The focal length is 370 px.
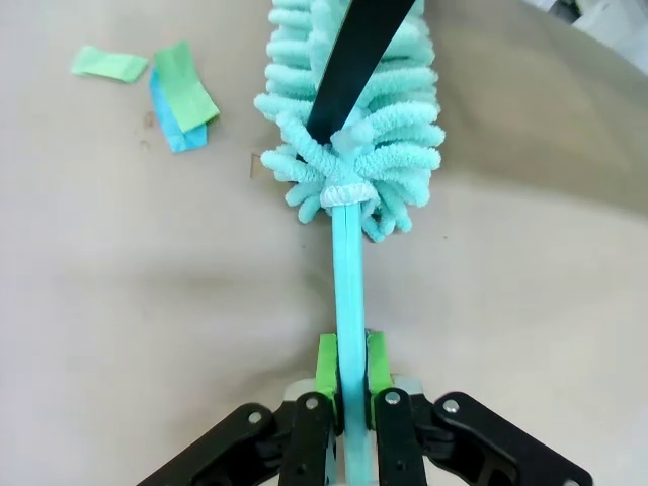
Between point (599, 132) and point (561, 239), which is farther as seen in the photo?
point (599, 132)

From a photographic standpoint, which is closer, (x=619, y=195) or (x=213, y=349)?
(x=213, y=349)

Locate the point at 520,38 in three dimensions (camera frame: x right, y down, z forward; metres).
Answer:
(0.149, -0.162, 0.223)

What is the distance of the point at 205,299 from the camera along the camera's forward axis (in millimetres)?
152

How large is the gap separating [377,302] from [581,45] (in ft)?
1.030

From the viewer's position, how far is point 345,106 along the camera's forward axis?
106 mm

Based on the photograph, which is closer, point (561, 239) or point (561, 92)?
point (561, 239)

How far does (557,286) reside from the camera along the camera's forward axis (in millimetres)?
191

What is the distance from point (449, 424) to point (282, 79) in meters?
0.132

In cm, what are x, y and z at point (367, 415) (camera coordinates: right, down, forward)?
(1.4, 5.9, 12.1)

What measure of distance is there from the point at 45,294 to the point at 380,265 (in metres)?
0.162

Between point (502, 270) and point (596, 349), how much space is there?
102mm

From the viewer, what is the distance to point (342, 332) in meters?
0.125

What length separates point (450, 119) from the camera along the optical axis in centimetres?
19.2

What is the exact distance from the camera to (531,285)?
0.614ft

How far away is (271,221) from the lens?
0.163 m

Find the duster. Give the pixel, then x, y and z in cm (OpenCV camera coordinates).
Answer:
(349,133), at (0.8, -4.0, 12.2)

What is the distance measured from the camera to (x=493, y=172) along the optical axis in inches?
7.60
